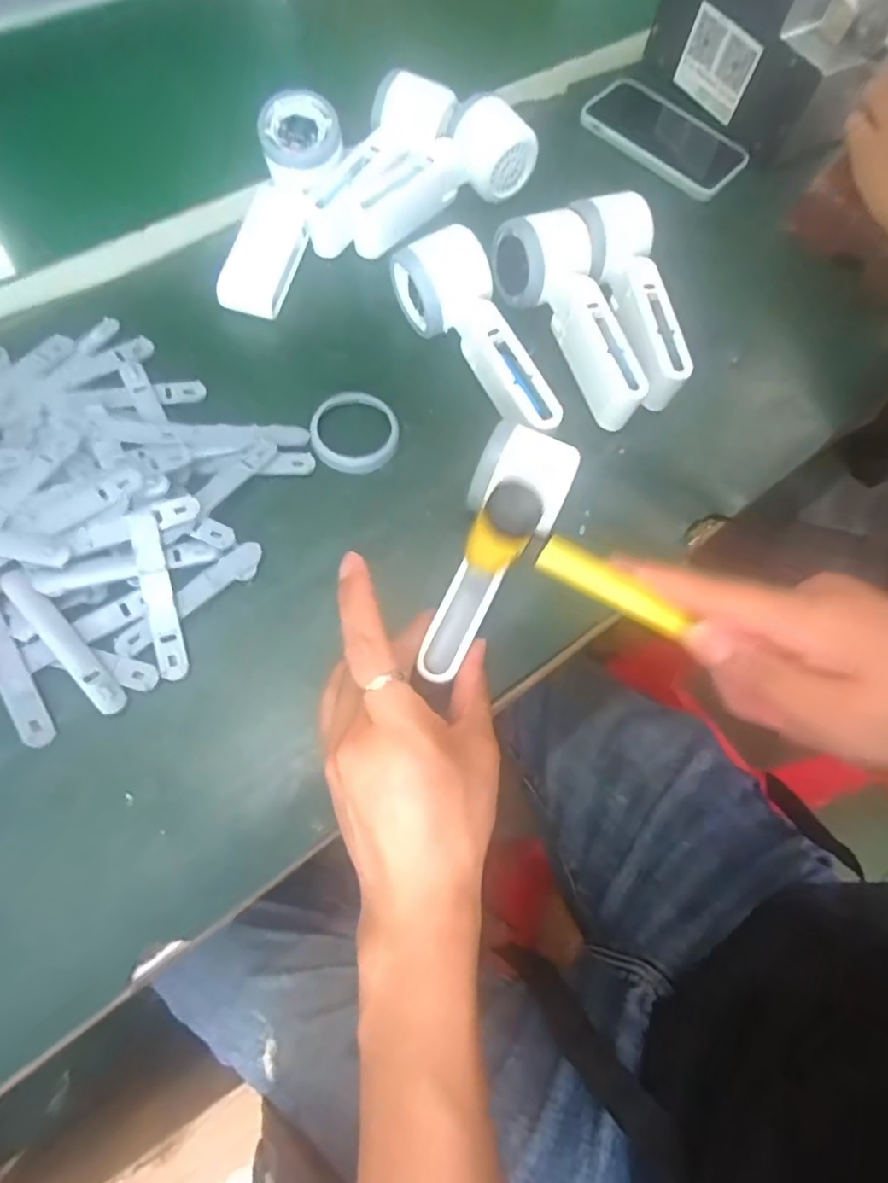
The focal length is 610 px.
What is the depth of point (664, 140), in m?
0.55
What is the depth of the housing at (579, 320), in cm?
43.5
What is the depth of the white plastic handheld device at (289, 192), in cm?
45.8
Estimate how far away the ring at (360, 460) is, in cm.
40.9
